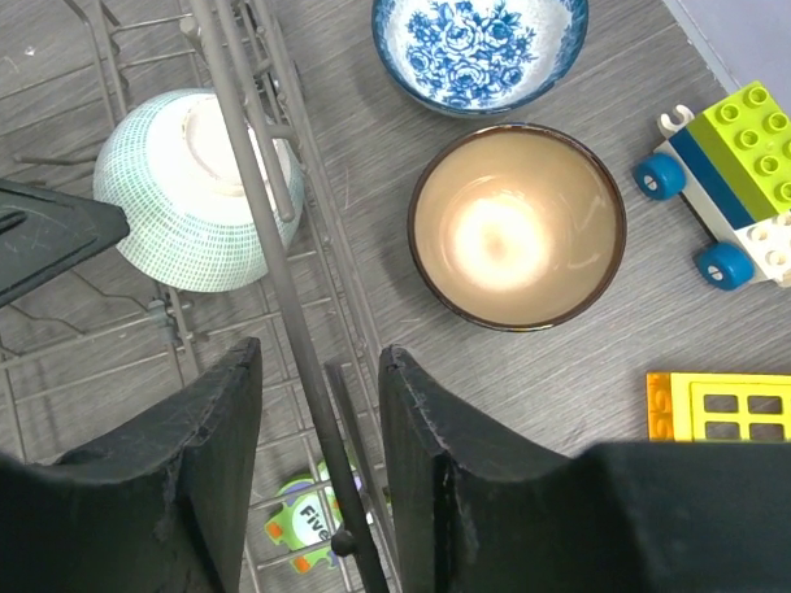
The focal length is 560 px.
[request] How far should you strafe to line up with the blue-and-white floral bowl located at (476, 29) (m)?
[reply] 0.097 metres to the right.
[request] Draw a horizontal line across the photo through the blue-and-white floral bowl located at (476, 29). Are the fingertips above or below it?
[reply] Below.
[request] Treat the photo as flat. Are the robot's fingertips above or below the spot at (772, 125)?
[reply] Below.
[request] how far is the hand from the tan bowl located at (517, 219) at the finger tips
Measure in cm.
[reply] 22.9 centimetres.
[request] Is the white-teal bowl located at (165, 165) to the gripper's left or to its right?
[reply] Left.
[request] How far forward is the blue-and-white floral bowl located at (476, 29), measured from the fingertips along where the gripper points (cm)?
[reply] 27.4 centimetres.
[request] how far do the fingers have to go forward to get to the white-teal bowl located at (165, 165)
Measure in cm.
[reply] 12.6 centimetres.
